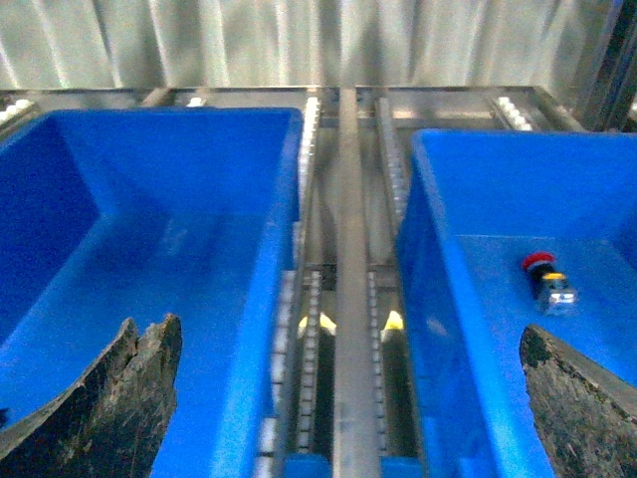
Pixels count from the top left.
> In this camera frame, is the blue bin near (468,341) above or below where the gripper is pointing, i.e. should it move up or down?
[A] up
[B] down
B
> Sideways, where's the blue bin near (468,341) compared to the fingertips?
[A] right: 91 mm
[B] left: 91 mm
A
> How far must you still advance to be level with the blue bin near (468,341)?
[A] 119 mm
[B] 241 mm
A
